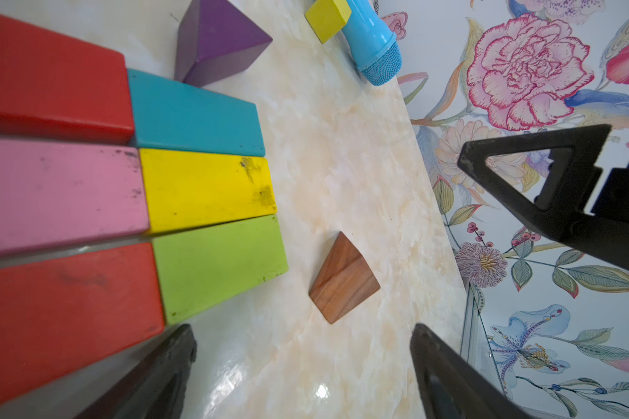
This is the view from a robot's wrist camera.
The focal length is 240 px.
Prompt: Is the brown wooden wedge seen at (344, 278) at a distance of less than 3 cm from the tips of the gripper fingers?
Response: nope

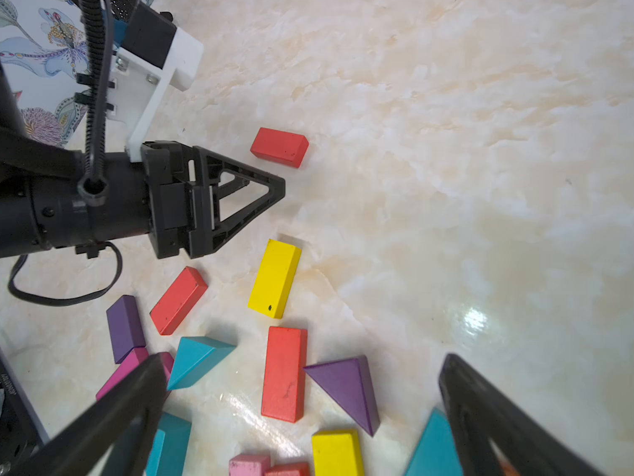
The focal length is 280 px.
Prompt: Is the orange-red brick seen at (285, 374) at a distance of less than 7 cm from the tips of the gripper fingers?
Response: nope

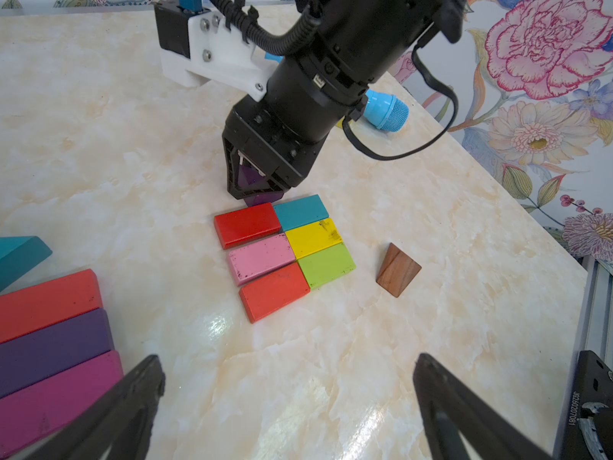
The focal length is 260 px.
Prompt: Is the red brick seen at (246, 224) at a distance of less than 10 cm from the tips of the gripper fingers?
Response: nope

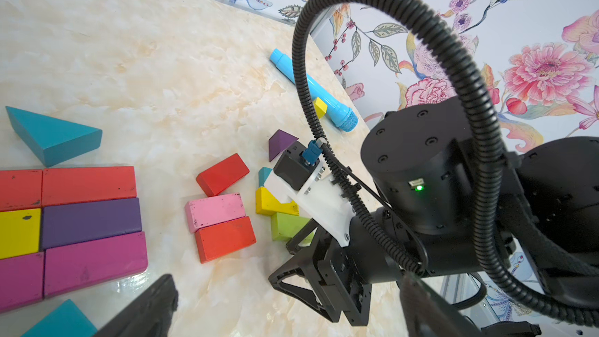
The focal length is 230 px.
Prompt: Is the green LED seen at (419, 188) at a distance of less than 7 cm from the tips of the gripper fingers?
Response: nope

